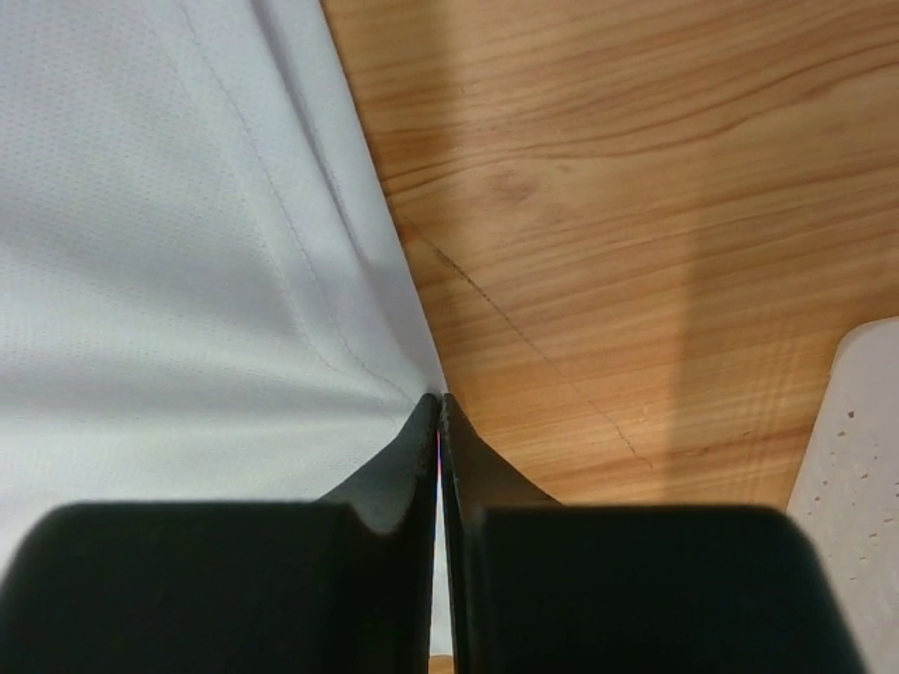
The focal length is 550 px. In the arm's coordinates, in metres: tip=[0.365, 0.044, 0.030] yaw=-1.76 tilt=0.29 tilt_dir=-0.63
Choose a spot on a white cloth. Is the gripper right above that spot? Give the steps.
White cloth: pixel (217, 337)
Where the gripper would land: (435, 385)
Gap right in the image ≈ -0.055 m
Gap up in the image ≈ 0.024 m
Image right, in the arm's axes = (cos(yaw), sin(yaw)) = (cos(-1.76), sin(-1.76)) = (-0.188, -0.982)
Image up, in the arm's axes = (-sin(yaw), cos(yaw)) = (0.982, -0.188)
Move = gap right * image right + gap up * image up = -0.055 * (-0.188, -0.982) + 0.024 * (0.982, -0.188) = (0.034, 0.049) m
New position = tip + move = (0.365, 0.044) + (0.034, 0.049) = (0.399, 0.093) m
Distance to move = sqrt(0.034^2 + 0.049^2) = 0.060 m
Lined up (within 0.02 m)? 0.060 >= 0.02, so no
